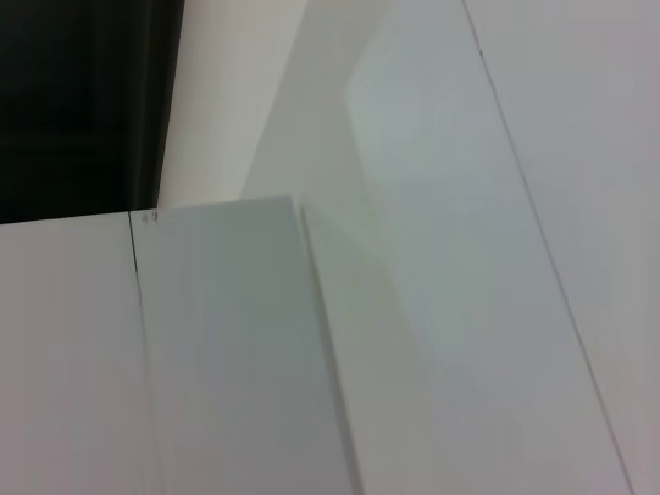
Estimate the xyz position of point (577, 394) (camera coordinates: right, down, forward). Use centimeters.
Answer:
(25.7, 15.3, 76.6)

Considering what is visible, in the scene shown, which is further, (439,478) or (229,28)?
(229,28)

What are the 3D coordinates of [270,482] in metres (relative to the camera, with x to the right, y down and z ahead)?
(-0.114, 0.449, 1.417)

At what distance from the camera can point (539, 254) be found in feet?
2.636

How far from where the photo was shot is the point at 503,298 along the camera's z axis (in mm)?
875

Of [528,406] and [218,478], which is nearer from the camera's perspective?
[528,406]

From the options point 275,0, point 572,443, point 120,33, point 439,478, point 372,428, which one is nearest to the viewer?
point 572,443

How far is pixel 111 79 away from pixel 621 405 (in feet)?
13.814

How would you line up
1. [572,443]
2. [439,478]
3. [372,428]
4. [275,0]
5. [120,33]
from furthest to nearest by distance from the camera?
1. [120,33]
2. [275,0]
3. [372,428]
4. [439,478]
5. [572,443]

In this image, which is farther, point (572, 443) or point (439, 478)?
point (439, 478)

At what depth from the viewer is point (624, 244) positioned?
2.252 feet

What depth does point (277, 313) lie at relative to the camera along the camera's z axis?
155.3 centimetres

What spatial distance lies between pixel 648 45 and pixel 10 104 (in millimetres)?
4562

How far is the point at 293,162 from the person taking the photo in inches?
63.85

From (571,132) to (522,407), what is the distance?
0.325 meters

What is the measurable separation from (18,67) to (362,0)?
12.027ft

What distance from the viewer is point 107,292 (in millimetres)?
1536

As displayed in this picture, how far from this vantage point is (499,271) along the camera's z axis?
87.8 centimetres

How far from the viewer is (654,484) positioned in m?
0.677

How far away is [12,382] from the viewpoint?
4.741 feet

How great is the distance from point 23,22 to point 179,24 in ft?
4.582

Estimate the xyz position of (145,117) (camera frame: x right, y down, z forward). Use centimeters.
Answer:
(-91.0, -64.3, 368.6)

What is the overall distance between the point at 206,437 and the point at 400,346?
49.3cm
